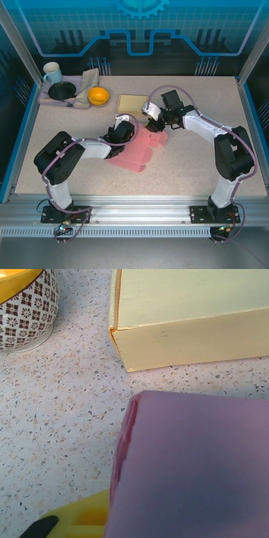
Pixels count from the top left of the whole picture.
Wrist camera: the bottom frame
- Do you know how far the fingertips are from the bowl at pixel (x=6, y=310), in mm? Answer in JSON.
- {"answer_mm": 158}
